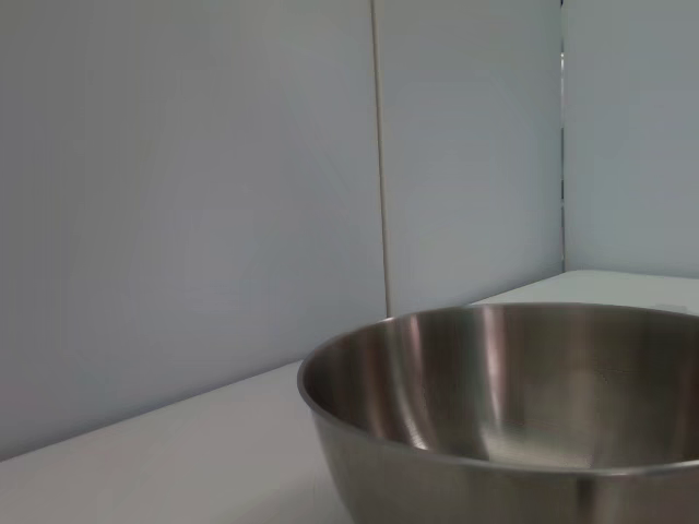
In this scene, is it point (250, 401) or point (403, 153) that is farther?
point (403, 153)

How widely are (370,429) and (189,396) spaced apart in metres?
0.247

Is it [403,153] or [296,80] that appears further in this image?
[403,153]

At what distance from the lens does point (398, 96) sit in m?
0.692

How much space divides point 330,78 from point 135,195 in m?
0.225

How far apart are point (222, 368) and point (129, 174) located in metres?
0.180

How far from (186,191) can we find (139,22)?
0.128 m

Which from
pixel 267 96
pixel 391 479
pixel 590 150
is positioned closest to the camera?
pixel 391 479

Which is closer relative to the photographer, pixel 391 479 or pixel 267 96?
pixel 391 479

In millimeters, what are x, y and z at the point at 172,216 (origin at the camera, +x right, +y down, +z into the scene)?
(-133, -38, 522)

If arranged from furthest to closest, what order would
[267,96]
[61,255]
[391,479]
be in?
[267,96] → [61,255] → [391,479]

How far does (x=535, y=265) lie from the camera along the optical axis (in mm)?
926

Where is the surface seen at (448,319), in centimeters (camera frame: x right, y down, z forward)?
(6.3, 3.2, 39.2)

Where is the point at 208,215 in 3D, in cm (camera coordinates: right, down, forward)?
(-10.9, -4.0, 54.4)

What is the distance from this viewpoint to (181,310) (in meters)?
0.535

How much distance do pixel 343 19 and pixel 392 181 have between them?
0.168m

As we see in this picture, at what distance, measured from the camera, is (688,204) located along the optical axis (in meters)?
0.842

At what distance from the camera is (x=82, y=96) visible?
468 mm

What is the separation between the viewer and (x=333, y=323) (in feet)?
2.146

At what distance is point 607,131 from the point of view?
35.60 inches

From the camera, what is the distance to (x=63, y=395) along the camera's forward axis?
1.574ft

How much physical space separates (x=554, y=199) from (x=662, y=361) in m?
0.628

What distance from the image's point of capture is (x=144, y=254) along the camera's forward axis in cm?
51.0
